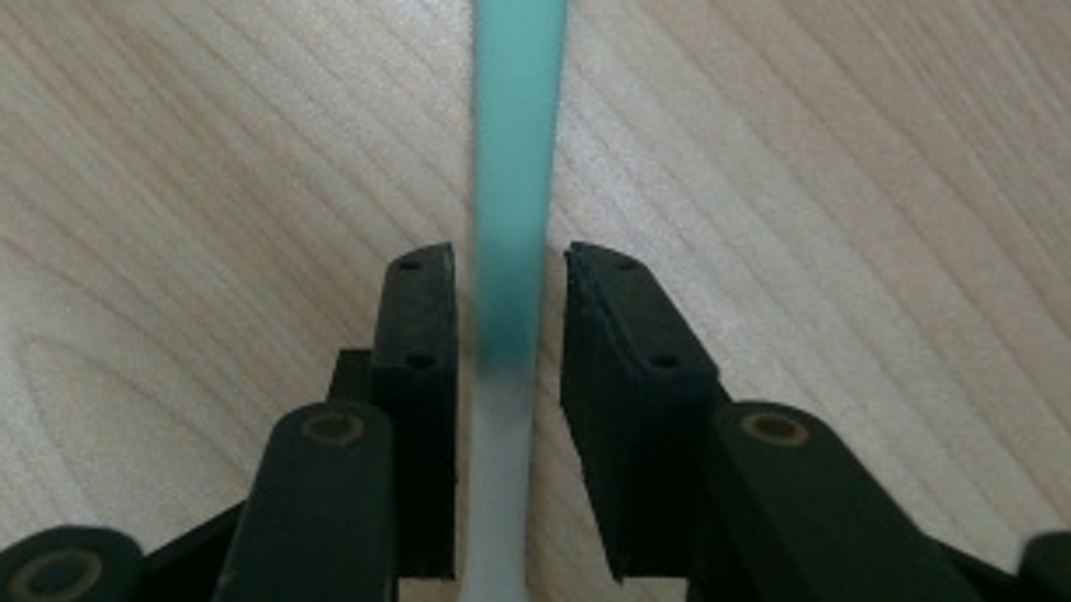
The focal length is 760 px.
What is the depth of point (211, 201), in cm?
11.8
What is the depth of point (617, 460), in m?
0.076
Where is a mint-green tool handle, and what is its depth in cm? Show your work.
Pixel: (512, 92)
Opposite edges: (474, 102), (554, 108)
Apparent size = √((554 − 474)² + (108 − 102)²) = 80 px
Actual size ≈ 1.2 cm
Distance from the camera = focal length × actual size / apparent size = 760 × 1.2 / 80 = 11.4 cm
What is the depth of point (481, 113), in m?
0.115
